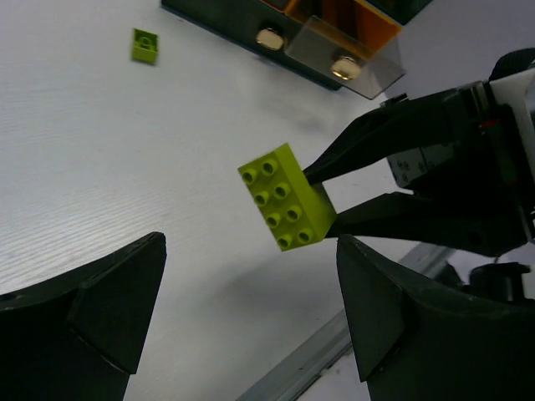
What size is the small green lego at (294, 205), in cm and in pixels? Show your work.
True size: about 6.3 cm
Endpoints: (266, 154), (315, 242)
Size in pixels = sqrt((315 - 266)^2 + (242 - 154)^2) = 101 px
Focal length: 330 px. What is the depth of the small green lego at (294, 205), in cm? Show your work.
Distance from the camera = focal length * true size / size in pixels = 330 * 6.3 / 101 = 20.6 cm
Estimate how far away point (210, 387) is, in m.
0.329
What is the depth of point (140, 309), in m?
0.120
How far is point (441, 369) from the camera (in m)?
0.064
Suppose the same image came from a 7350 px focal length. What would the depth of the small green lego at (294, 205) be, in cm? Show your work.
Distance from the camera = focal length * true size / size in pixels = 7350 * 6.3 / 101 = 458.5 cm
